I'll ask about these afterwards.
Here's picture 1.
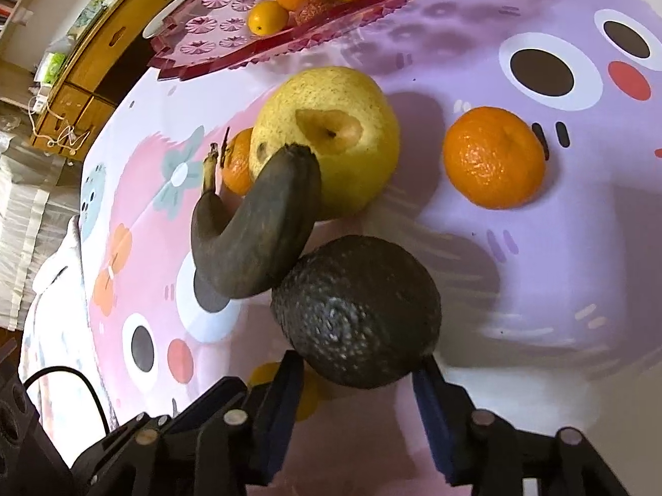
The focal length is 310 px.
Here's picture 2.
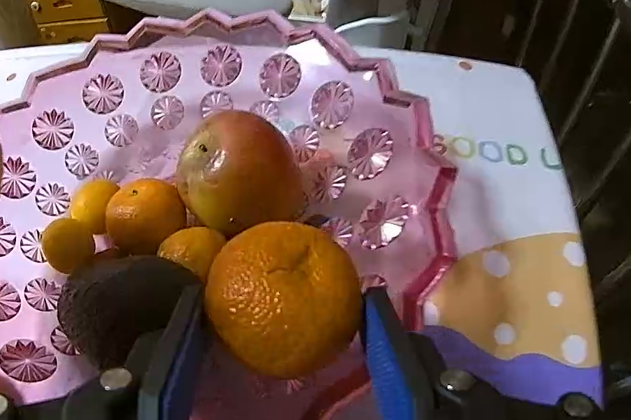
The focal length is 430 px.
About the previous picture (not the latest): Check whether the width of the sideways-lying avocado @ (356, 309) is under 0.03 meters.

nope

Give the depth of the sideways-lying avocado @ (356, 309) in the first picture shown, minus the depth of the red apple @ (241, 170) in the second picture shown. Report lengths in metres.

-0.107 meters

